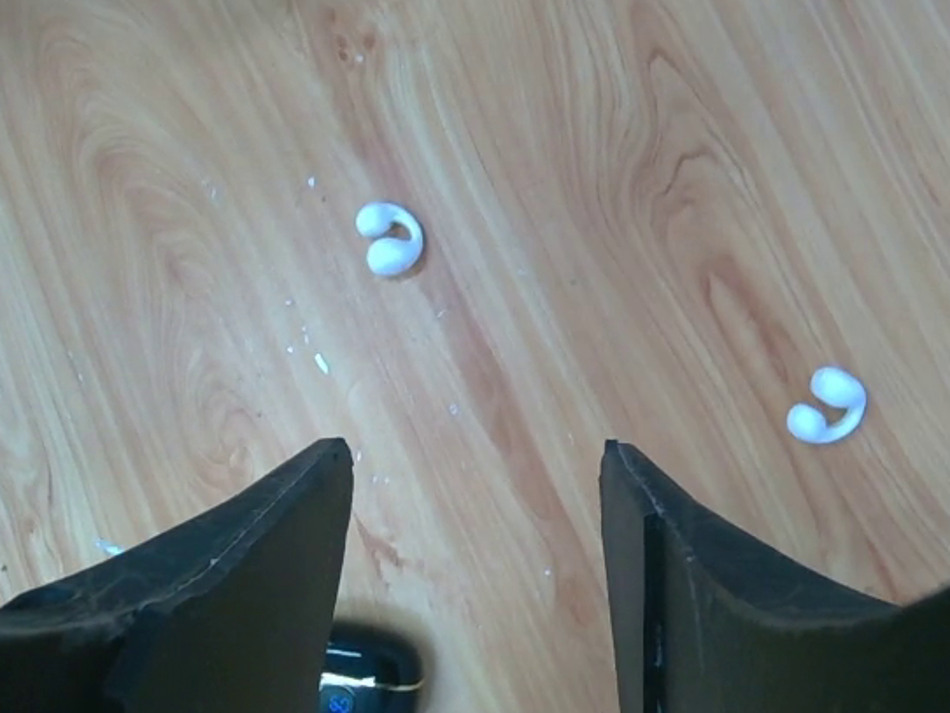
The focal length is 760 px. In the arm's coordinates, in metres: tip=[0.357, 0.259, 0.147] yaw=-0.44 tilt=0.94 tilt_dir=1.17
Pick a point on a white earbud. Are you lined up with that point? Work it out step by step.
White earbud: pixel (381, 218)
Going straight down, the gripper lands at: (507, 441)
Error right in the image: about -0.045 m
Error up in the image: about 0.084 m
Image right, in the arm's axes = (cos(yaw), sin(yaw)) = (cos(-0.44), sin(-0.44)) = (0.905, -0.426)
Image up, in the arm's axes = (-sin(yaw), cos(yaw)) = (0.426, 0.905)
Move = error right * image right + error up * image up = -0.045 * (0.905, -0.426) + 0.084 * (0.426, 0.905) = (-0.005, 0.095) m
Goal = tip + move = (0.357, 0.259) + (-0.005, 0.095) = (0.352, 0.354) m
Distance to move = sqrt((-0.005)^2 + 0.095^2) = 0.095 m
Lined up (within 0.02 m)? 0.095 >= 0.02, so no
